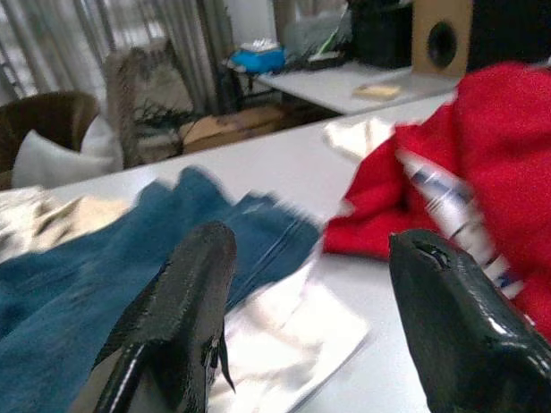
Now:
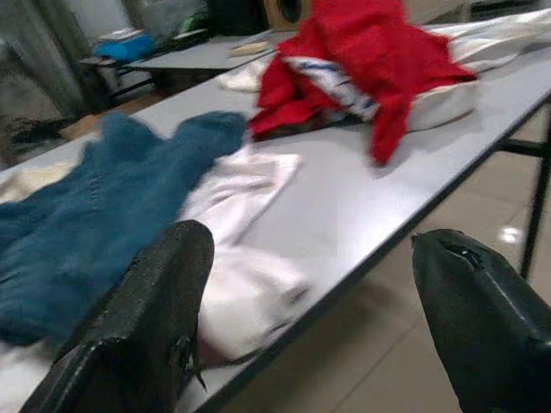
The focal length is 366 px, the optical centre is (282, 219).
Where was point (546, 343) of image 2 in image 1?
on the gripper
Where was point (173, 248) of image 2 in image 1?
on the gripper
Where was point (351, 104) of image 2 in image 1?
hidden
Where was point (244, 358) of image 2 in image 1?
out of view
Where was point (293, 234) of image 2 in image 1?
out of view
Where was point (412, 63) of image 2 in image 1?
out of view
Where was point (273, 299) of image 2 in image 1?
out of view
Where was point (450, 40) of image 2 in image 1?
out of view
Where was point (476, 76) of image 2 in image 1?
out of view
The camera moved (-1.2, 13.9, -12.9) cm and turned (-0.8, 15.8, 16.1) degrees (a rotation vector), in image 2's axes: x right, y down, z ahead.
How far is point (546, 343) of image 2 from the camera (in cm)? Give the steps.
Match in image 1: it moves with the camera, so can't triangulate
Depth ~ 5.6 cm
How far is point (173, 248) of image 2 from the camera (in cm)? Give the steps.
Match in image 1: it moves with the camera, so can't triangulate
Depth ~ 8.0 cm
